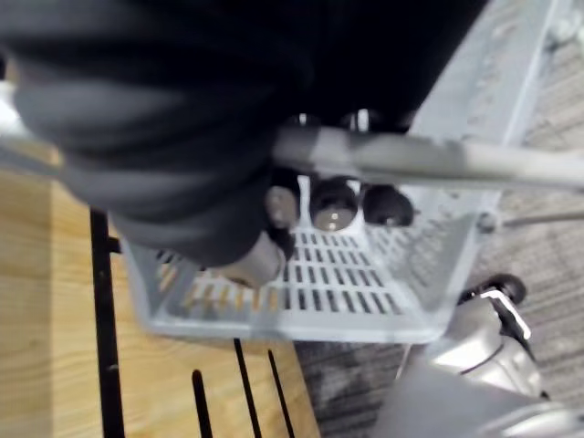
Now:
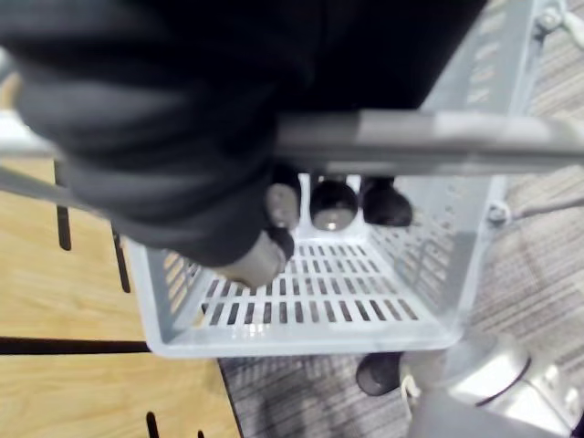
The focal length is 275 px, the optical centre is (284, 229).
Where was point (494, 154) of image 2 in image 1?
moved
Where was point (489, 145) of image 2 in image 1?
moved
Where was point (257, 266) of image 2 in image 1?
on the gripper
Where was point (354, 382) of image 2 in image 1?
hidden
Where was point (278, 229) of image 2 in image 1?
on the gripper
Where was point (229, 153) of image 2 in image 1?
on the gripper
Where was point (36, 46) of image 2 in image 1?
on the gripper
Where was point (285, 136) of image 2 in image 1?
on the gripper
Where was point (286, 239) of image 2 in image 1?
on the gripper
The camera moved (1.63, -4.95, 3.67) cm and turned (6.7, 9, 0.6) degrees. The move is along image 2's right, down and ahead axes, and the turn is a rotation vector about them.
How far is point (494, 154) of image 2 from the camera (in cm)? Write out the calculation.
Same point in image 1: it moved, so can't triangulate
Estimated depth ≈ 7.5 cm
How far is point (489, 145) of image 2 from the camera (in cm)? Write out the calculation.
Same point in image 1: it moved, so can't triangulate
Estimated depth ≈ 7.1 cm
